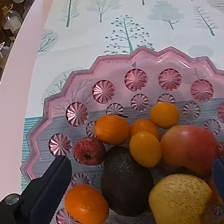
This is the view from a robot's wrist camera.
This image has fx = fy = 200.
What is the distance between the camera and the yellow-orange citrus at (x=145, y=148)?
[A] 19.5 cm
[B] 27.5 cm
A

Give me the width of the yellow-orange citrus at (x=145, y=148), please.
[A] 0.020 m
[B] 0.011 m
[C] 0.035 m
C

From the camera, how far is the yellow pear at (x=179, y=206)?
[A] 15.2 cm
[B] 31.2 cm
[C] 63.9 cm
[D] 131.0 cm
A

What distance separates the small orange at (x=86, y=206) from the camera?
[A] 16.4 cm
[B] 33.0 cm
A

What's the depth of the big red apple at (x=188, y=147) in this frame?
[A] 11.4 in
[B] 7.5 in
B

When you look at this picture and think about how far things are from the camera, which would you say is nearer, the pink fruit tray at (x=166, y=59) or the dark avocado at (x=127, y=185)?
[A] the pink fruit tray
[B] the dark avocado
B

